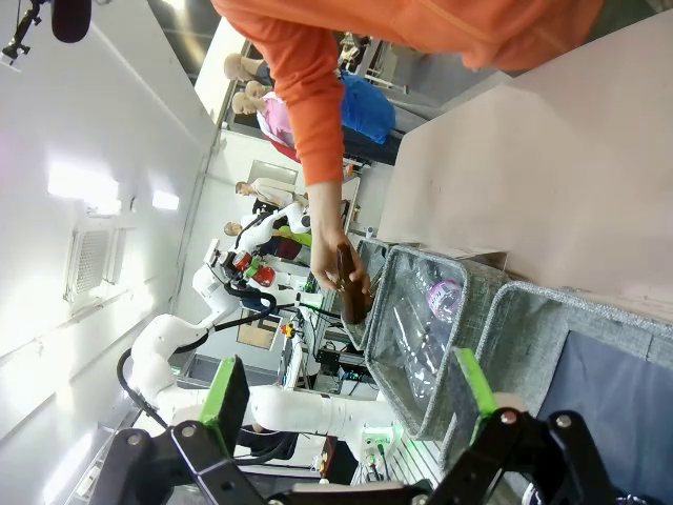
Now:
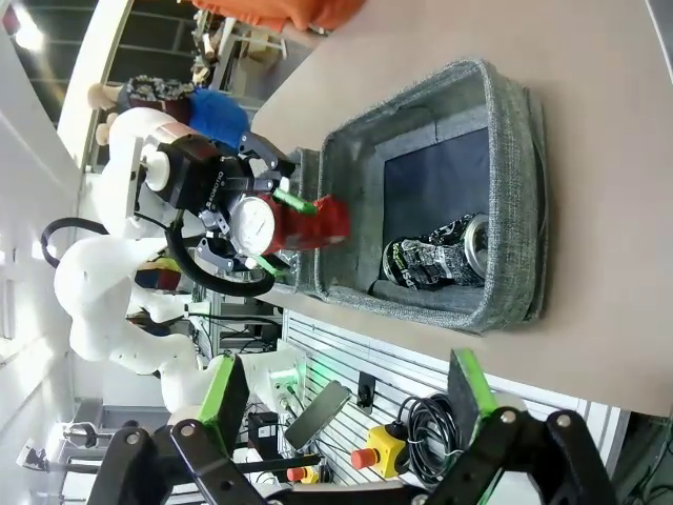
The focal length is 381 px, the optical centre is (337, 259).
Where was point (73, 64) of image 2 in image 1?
[217, 22]
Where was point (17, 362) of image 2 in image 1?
[115, 305]
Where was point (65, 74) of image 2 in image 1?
[208, 29]
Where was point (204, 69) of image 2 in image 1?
[354, 48]
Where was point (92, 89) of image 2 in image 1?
[229, 60]
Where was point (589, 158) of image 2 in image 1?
out of view
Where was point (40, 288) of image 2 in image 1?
[154, 236]
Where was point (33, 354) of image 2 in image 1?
[133, 298]
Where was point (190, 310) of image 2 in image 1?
[302, 300]
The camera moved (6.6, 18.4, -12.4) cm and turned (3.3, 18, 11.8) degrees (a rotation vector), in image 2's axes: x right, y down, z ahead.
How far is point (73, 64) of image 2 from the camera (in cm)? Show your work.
In image 1: (217, 22)
Lens distortion: too large to triangulate
Depth by eye ≈ 380.4 cm
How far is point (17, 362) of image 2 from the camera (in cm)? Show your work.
In image 1: (115, 305)
Lens distortion: too large to triangulate
Depth by eye ≈ 254.0 cm
